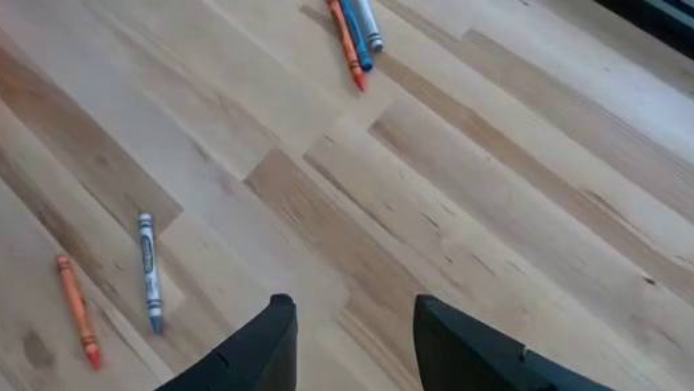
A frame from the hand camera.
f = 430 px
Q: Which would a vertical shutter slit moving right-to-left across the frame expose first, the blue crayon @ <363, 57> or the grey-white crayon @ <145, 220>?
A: The blue crayon
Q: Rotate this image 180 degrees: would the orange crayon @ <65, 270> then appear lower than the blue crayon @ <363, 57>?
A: No
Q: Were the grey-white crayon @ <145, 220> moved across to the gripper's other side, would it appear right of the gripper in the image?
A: Yes
